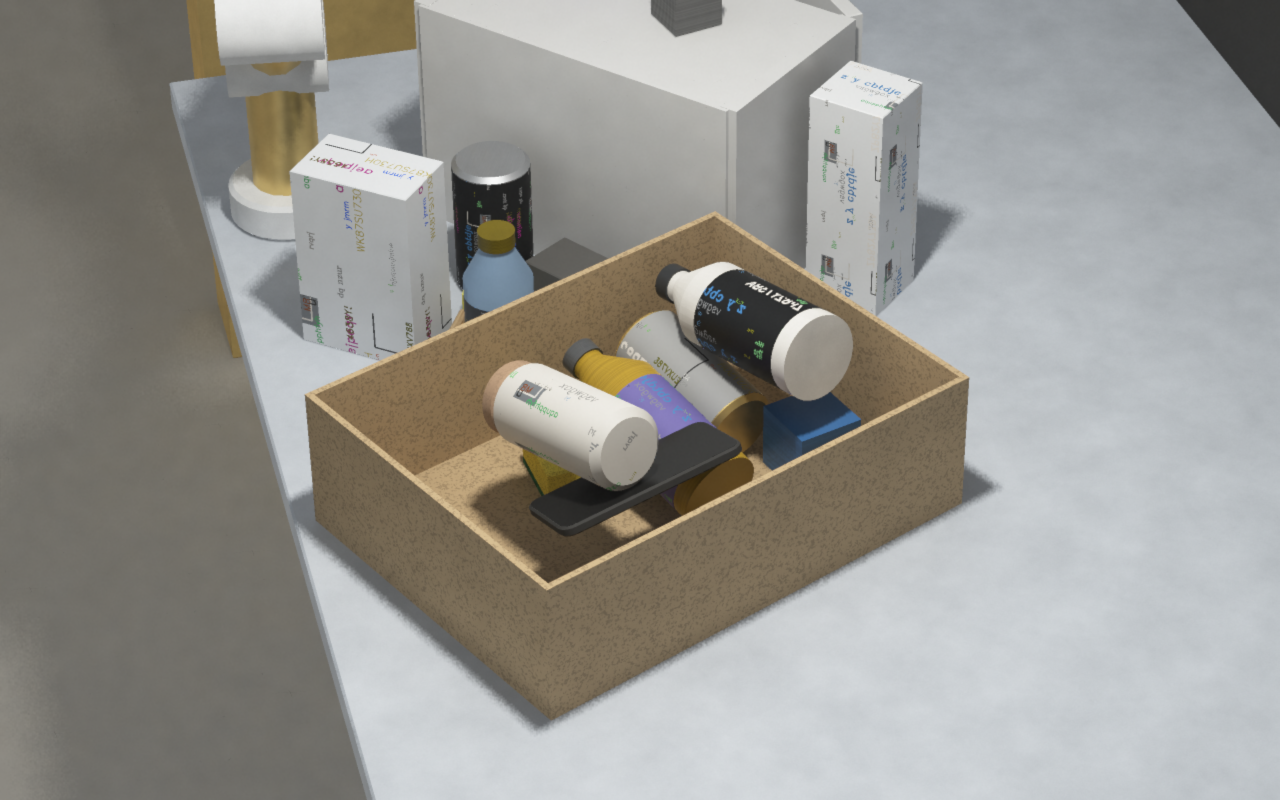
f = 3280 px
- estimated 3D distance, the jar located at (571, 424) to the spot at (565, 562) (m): 0.15
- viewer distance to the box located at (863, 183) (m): 2.68
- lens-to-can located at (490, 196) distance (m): 2.71
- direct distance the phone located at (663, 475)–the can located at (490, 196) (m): 0.41
